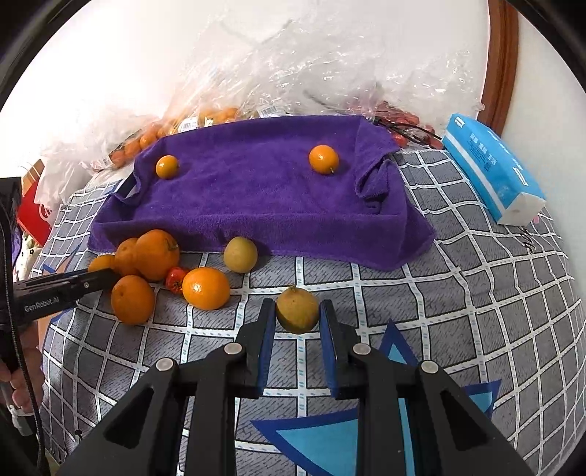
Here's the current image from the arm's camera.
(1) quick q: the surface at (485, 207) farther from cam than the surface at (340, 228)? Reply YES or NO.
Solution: YES
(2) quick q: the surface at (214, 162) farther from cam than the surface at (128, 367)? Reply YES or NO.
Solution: YES
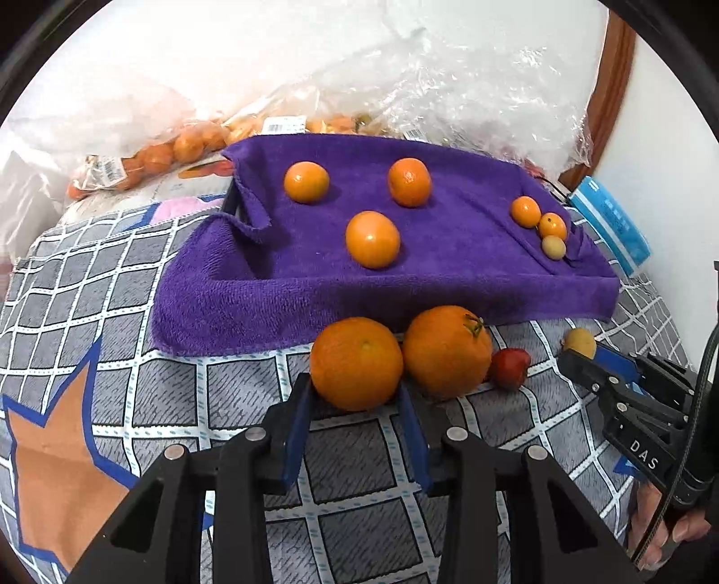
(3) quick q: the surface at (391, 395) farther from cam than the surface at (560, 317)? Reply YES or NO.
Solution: NO
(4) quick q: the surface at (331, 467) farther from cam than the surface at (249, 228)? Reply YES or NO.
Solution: NO
